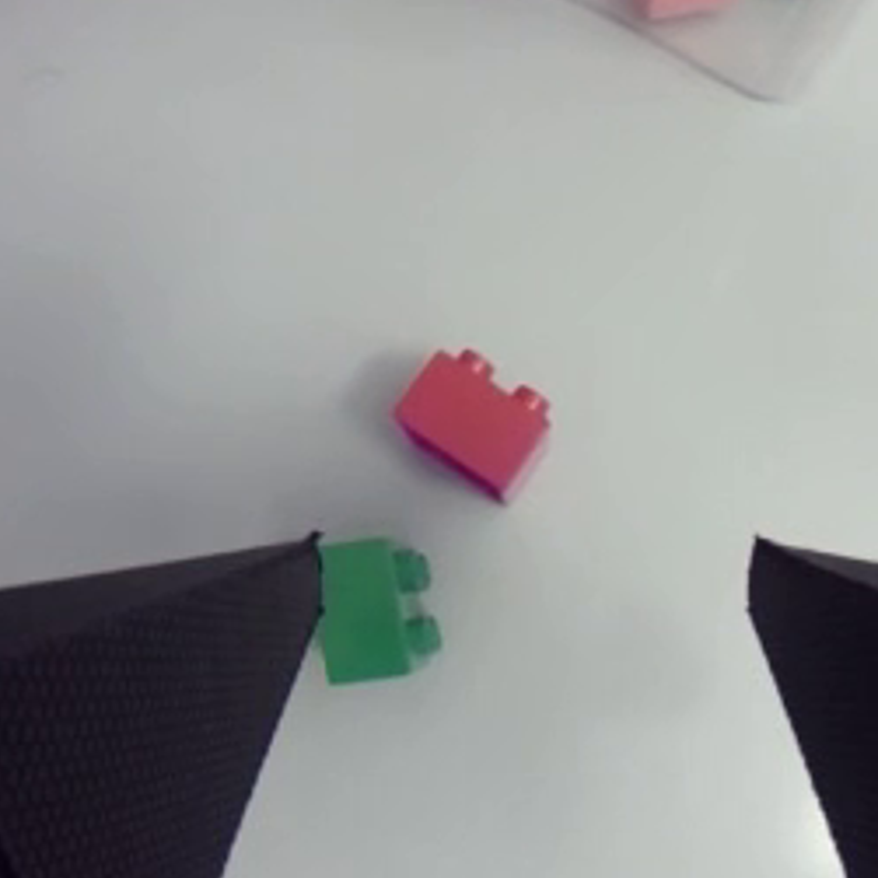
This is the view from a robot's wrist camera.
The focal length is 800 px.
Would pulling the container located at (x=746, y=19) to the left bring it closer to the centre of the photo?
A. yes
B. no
A.
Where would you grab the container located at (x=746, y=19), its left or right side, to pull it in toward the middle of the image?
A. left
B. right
A.
